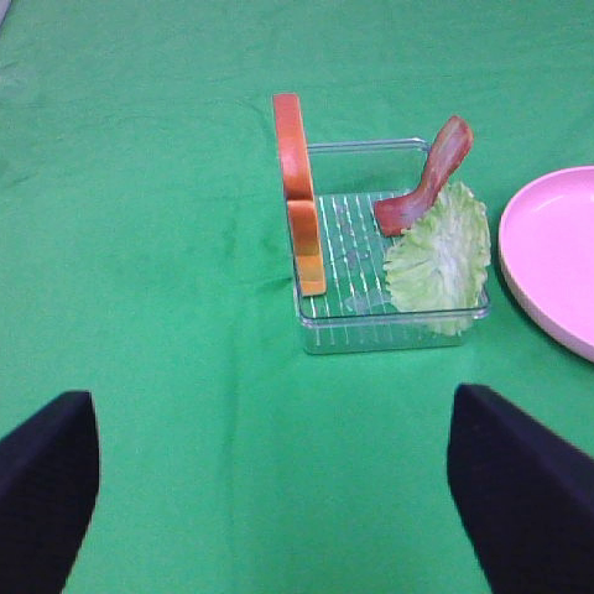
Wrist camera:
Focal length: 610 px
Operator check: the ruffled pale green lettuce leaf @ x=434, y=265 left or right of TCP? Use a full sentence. To reach the ruffled pale green lettuce leaf @ x=434, y=265, the hand has to go right.
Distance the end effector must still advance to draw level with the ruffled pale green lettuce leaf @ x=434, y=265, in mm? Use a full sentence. Counting only the direction the gripper points, the ruffled pale green lettuce leaf @ x=434, y=265 is ahead of the jaw tips by 353 mm.
